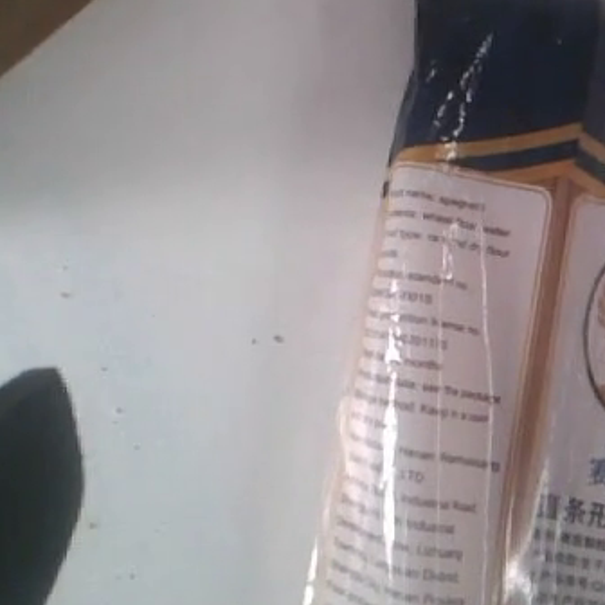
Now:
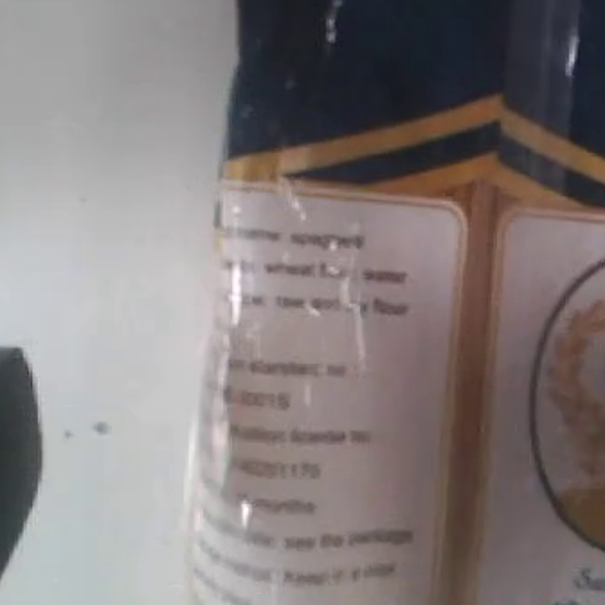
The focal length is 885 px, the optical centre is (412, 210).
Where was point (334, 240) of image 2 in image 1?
[466, 204]
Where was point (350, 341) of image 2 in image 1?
[471, 268]
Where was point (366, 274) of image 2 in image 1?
[485, 228]
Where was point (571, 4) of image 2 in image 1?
out of view
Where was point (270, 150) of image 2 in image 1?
[430, 144]
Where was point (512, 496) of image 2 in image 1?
[569, 380]
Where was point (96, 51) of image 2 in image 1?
[300, 83]
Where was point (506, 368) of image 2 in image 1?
[572, 296]
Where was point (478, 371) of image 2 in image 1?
[553, 296]
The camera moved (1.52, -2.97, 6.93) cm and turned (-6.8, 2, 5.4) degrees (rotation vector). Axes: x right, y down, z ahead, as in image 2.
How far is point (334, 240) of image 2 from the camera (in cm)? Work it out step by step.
In image 1: (466, 204)
Lens distortion: small
Without the rotation = (466, 204) rotated by (6.8, -2, -5.4) degrees = (430, 95)
Disparity in y = 95 - 240 = -145 px
Pixels from centre = 95 - 210 = -115 px
Depth = (focal length × move down - pixels from centre × move ahead) / disparity = (885 × (-2.97) - (-115) × 6.93) / (-145) = (-2628.45 - (-796.95)) / (-145) = -1831.5 / (-145) = 12.6 cm
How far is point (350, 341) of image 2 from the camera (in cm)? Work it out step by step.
In image 1: (471, 268)
Lens distortion: small
Without the rotation = (471, 268) rotated by (6.8, -2, -5.4) degrees = (440, 159)
Disparity in y = 159 - 341 = -182 px
Pixels from centre = 159 - 210 = -51 px
Depth = (focal length × move down - pixels from centre × move ahead) / disparity = (885 × (-2.97) - (-51) × 6.93) / (-182) = (-2628.45 - (-353.43)) / (-182) = -2275.02 / (-182) = 12.5 cm
